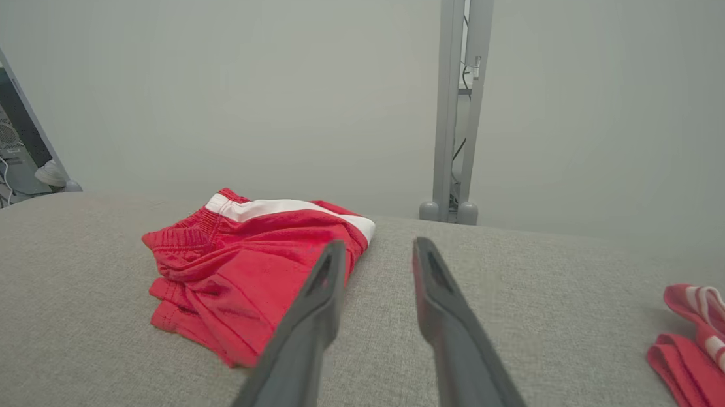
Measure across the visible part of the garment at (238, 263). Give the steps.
Physical size ≈ 14.7 cm
Edge pixels: (166, 330), (306, 201)
Size in pixels = sqrt((306 - 166)^2 + (330 - 201)^2) = 190 px
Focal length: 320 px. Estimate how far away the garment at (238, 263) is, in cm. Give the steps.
Depth = focal length * physical size / size in pixels = 320 * 14.7 / 190 = 24.8 cm
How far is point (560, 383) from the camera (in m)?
0.182
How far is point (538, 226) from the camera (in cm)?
62.2
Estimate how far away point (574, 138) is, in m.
0.525
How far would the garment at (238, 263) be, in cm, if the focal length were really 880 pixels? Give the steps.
Depth = focal length * physical size / size in pixels = 880 * 14.7 / 190 = 68.1 cm
